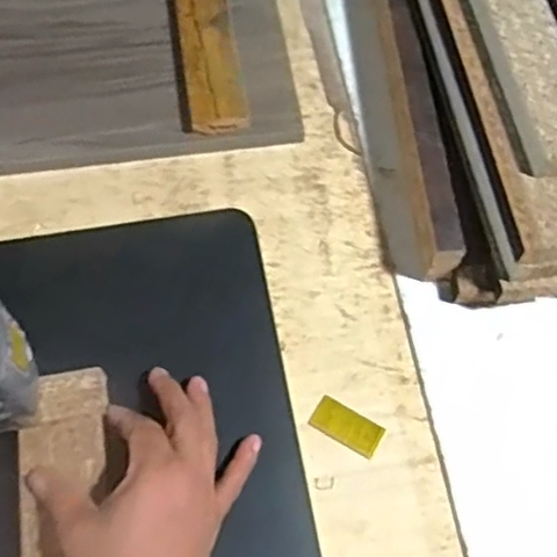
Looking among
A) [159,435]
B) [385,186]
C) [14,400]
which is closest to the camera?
[14,400]

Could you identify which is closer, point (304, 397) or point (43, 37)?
point (304, 397)

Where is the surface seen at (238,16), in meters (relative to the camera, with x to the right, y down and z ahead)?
(-0.036, -0.235, 0.636)

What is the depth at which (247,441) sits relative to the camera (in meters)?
0.466

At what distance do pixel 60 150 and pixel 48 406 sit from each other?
22.8cm

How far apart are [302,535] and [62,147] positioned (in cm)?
35.4

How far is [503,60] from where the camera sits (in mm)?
517

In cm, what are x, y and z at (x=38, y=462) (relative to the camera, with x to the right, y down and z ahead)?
(-14.5, 11.1, 44.7)

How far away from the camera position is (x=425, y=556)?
457 mm

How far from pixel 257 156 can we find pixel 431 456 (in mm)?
271

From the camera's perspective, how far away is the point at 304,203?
1.870 feet

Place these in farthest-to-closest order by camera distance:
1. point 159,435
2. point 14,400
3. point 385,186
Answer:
point 385,186 → point 159,435 → point 14,400

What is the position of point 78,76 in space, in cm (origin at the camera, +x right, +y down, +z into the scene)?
(-16.9, -17.2, 60.9)

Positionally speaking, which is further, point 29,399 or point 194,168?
point 194,168

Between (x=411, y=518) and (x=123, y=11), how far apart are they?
1.596 feet

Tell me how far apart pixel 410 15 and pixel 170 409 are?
1.227 ft

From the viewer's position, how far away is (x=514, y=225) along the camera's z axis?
474mm

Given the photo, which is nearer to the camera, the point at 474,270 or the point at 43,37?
the point at 474,270

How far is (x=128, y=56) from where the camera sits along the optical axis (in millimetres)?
618

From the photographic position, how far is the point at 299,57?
0.636 metres

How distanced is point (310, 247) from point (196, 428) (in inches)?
6.88

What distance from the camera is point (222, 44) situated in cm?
60.9

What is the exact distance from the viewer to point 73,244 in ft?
1.881
